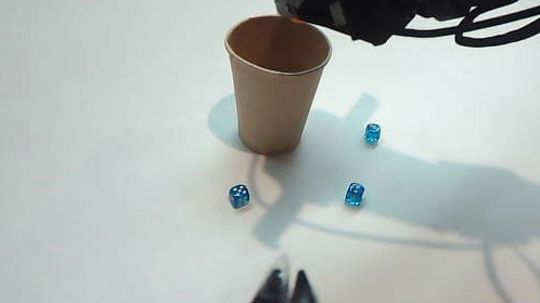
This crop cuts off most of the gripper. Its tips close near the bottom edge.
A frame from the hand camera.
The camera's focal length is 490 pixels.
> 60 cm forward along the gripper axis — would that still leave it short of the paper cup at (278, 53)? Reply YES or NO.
NO.
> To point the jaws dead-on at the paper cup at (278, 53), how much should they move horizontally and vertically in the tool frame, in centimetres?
4 cm to the left and 8 cm down.
